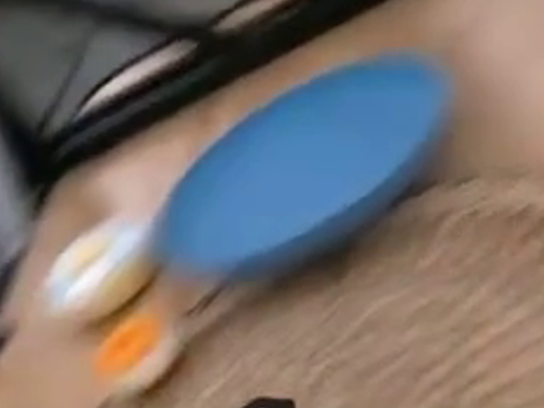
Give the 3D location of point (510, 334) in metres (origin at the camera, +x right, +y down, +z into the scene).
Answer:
(0.097, 0.053, 0.297)

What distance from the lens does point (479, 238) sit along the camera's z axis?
35.7 cm

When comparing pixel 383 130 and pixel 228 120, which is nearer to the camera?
pixel 383 130

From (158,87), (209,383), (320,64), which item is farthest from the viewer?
(158,87)

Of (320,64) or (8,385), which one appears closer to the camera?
(8,385)

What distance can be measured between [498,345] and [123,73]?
1.798 feet

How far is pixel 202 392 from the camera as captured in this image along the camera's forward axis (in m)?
0.39

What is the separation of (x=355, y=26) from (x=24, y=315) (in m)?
0.35

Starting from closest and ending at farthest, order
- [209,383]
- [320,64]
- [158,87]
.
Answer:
[209,383], [320,64], [158,87]

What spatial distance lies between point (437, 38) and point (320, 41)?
14.1 cm

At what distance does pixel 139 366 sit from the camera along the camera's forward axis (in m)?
0.41

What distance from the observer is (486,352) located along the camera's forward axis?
0.29 meters

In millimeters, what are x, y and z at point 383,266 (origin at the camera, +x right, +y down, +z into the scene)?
(58, 32, 384)

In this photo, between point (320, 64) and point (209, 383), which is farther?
point (320, 64)

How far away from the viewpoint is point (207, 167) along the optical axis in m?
0.53

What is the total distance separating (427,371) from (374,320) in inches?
2.09

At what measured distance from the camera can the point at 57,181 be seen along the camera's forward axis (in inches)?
29.52

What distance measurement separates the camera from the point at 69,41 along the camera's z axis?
0.75m

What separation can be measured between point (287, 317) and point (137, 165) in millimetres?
322

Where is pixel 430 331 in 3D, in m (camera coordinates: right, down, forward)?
(0.069, 0.056, 0.322)

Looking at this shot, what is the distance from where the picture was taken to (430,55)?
21.46 inches

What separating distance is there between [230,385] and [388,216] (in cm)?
12.4

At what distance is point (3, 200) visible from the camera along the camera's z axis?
0.67m
